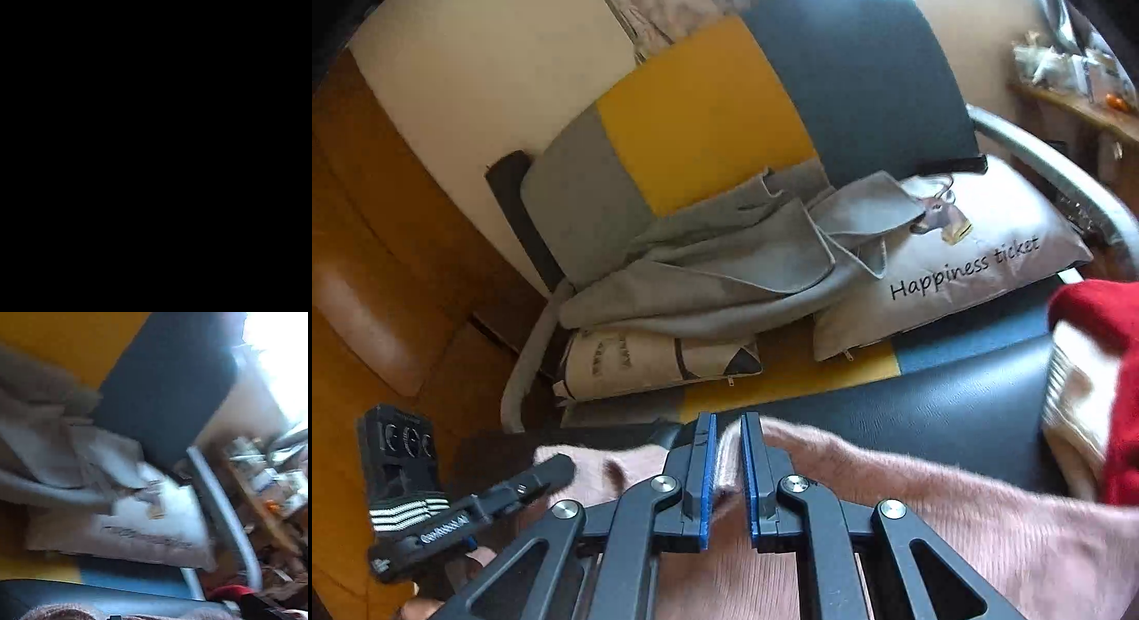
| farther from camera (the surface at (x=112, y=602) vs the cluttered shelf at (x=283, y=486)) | The cluttered shelf at (x=283, y=486) |
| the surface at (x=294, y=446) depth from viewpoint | 1452 mm |
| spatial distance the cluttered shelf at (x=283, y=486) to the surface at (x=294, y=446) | 307 mm |
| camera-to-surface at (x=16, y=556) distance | 374 mm |
